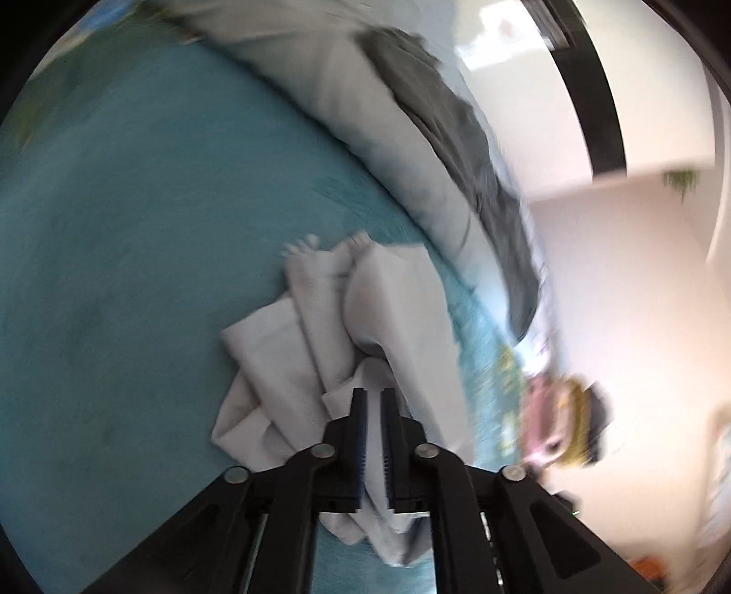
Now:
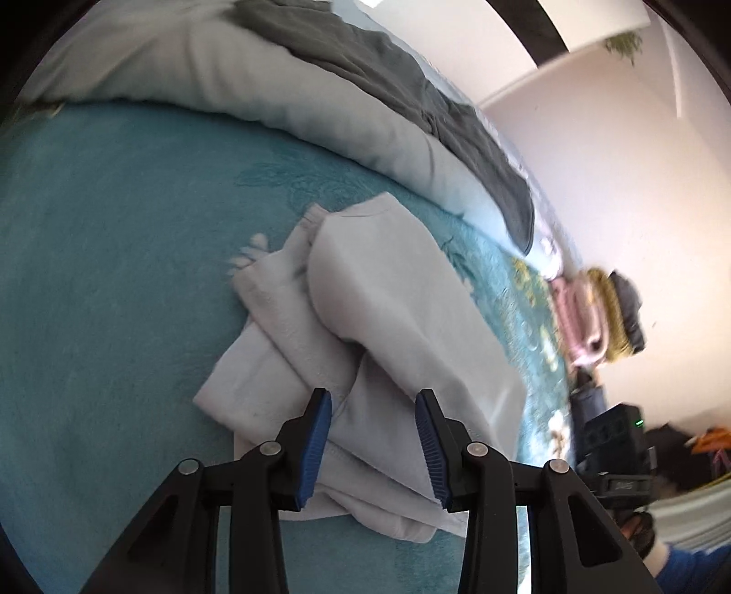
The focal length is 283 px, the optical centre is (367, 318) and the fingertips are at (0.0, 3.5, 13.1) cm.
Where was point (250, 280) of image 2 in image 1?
[302, 263]
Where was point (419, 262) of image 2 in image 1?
[429, 311]
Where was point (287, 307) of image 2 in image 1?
[321, 297]
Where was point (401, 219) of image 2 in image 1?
[426, 271]
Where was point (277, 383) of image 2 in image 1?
[292, 352]
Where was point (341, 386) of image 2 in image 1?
[341, 374]
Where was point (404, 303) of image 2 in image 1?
[409, 336]
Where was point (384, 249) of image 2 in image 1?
[408, 288]
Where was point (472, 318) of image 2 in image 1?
[452, 375]
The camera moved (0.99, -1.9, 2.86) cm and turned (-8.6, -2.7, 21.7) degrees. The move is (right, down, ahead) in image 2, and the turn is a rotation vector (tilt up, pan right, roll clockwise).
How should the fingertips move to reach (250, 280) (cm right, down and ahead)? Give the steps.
In image 1: (302, 263)
Lens distortion: too large to triangulate
Estimated depth: about 12.2 cm
Right of the camera: about -5.5 cm
Down from the camera: about -1.8 cm
From the fingertips = (right, down, depth) - fingertips = (-5.5, -1.8, 12.2) - (0.0, 3.5, 13.1) = (-5.5, -5.3, -0.9) cm
Between the fingers? no
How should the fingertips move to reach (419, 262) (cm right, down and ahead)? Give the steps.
In image 1: (429, 311)
Lens distortion: small
Corrected for the turn = (429, 311) rotated by (8.6, 2.7, -21.7) degrees = (429, 243)
Parallax in y = 243 - 262 = -19 px
Pixels from centre = 243 - 318 = -75 px
Depth = (focal length * move down - pixels from centre * move ahead) / parallax = (283 * (-1.9) - (-75) * 2.86) / (-19) = (-537.7 - (-214.5)) / (-19) = -323.2 / (-19) = 17.0 cm
Right of the camera = (x - centre x) * depth / focal length = (419 - 367) * 17.0 / 283 = 3.1 cm
Down from the camera = (y - centre y) * depth / focal length = (262 - 318) * 17.0 / 283 = -3.4 cm
From the fingertips = (right, down, depth) - fingertips = (3.1, -3.4, 17.0) - (0.0, 3.5, 13.1) = (3.1, -6.9, 3.9) cm
Between the fingers? no
